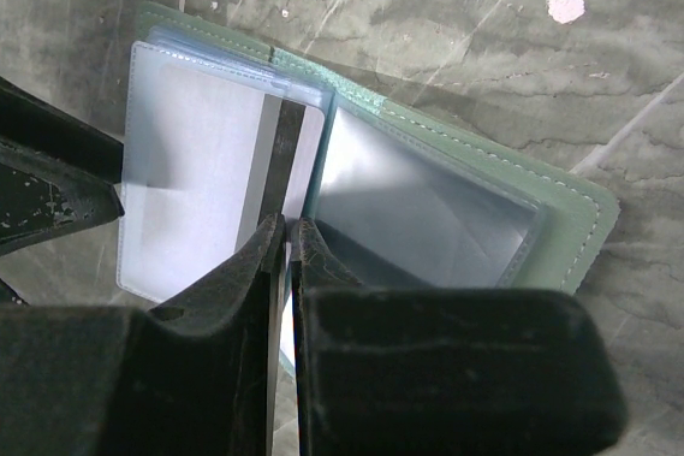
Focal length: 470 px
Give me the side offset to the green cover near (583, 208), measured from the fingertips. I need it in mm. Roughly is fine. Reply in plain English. 69 millimeters to the right, more or less.
